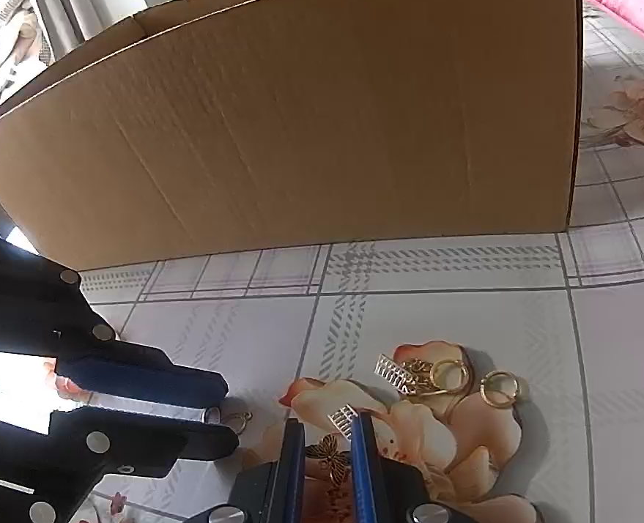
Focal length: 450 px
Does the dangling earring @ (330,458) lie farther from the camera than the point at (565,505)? yes
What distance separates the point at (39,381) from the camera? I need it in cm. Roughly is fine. 20 centimeters
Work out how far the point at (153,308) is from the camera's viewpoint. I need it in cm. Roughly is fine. 21 centimeters
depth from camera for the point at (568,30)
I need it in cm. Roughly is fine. 11 centimeters
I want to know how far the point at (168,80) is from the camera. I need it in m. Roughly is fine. 0.15 meters
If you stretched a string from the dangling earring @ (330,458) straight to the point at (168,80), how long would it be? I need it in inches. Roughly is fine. 6 inches
